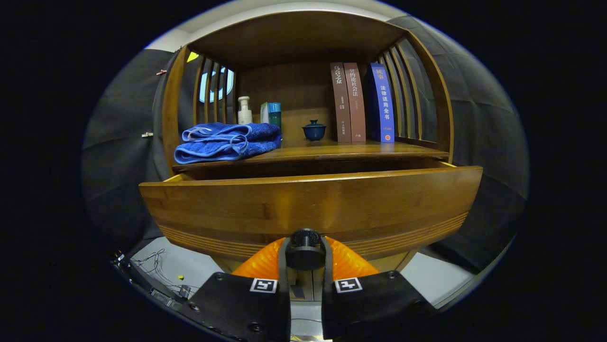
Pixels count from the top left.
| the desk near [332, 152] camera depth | 22.5 cm |
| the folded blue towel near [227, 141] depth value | 21.4 cm |
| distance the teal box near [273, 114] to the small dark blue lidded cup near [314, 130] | 12.8 cm |
